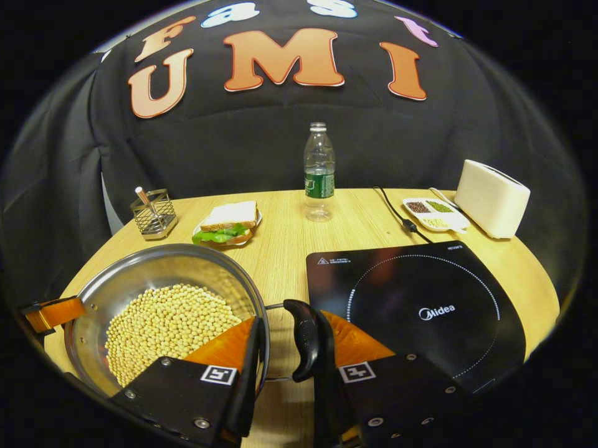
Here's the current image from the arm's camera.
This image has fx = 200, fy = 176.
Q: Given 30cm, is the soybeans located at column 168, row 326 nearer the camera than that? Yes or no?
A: yes
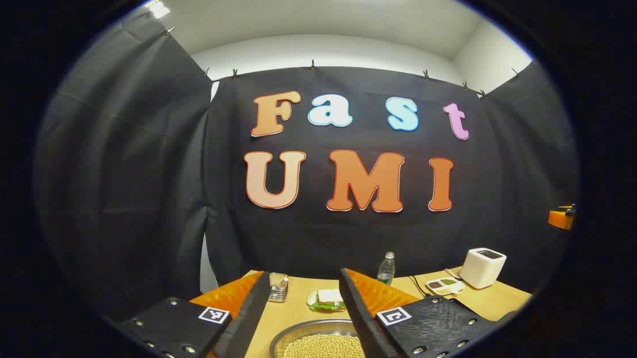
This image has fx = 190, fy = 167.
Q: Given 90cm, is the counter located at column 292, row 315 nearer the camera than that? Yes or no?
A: yes
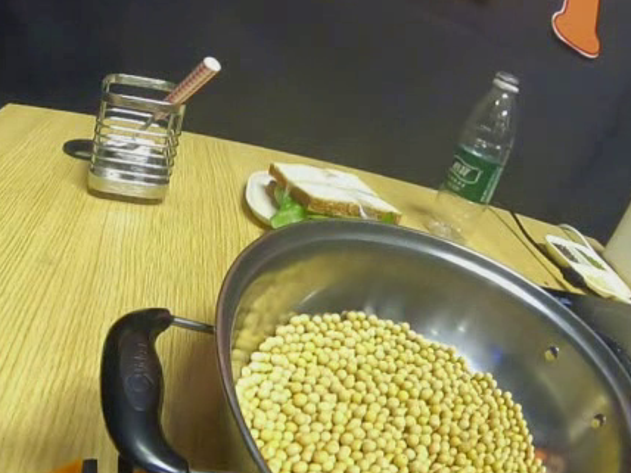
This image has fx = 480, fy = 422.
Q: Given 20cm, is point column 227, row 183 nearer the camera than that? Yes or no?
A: no
